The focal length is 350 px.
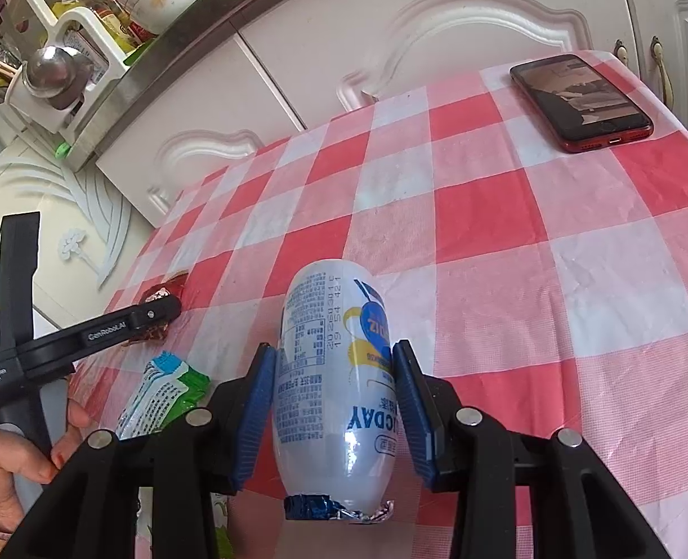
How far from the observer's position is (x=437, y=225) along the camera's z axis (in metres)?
0.18

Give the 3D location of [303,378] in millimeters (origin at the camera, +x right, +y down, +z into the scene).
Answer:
(-12, 29, 99)

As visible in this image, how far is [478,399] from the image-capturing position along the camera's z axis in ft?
0.37

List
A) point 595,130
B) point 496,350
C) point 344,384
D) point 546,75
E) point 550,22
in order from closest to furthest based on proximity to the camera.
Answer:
1. point 344,384
2. point 496,350
3. point 595,130
4. point 546,75
5. point 550,22

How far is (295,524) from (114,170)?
629 millimetres

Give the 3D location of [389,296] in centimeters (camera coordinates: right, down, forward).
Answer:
(2.2, 0.8, 16.4)

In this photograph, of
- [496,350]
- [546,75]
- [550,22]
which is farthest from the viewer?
[550,22]

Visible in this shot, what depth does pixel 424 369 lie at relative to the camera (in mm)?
132

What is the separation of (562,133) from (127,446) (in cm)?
23.6

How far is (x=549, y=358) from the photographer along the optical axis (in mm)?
107

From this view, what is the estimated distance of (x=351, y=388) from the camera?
0.10 meters

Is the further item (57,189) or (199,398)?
(57,189)

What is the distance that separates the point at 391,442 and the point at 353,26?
35.3 centimetres

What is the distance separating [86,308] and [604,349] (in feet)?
2.46

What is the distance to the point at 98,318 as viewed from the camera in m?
0.17

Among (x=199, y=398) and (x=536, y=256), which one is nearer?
(x=536, y=256)

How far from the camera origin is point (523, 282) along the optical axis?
0.429 feet

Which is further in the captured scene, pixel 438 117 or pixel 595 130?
pixel 438 117

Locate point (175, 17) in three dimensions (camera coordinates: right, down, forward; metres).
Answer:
(-0.207, -0.322, 0.295)

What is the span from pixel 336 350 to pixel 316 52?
0.33 metres

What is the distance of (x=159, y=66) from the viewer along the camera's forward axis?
31.6cm

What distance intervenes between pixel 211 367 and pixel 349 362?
0.13 metres

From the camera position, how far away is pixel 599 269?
0.11m
